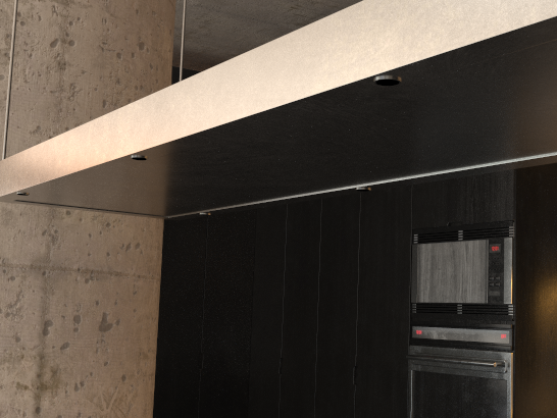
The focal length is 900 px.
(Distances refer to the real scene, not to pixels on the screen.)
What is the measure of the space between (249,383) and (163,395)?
2.02ft

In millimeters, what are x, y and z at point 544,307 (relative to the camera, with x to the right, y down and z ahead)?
(1206, 448, 4214)

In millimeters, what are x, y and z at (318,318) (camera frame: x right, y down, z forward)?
(232, 639, 5305)

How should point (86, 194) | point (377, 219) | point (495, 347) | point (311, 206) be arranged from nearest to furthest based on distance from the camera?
point (86, 194) → point (495, 347) → point (377, 219) → point (311, 206)

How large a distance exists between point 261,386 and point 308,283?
2.63 feet

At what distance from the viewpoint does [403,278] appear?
4.73 metres

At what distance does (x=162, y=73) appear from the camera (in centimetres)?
300

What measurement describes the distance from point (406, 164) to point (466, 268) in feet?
9.65

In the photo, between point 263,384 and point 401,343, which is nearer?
point 401,343

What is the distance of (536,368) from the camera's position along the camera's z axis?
163 inches

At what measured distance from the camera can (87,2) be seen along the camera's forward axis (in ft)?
8.88

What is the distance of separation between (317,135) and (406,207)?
3501 mm

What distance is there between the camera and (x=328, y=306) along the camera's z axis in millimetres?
5235

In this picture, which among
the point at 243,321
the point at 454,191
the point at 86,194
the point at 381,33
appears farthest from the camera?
the point at 243,321

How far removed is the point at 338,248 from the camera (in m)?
5.22

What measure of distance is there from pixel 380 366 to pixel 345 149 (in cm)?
354

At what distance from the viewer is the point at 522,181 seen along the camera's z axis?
13.8 feet

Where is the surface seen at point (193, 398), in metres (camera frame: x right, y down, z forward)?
(-0.53, 1.18, 5.63)

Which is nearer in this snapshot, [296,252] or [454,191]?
[454,191]

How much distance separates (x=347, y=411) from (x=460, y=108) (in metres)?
4.06

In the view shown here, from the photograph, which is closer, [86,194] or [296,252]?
[86,194]

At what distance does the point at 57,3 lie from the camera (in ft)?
8.71

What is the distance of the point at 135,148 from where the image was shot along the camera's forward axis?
150 cm
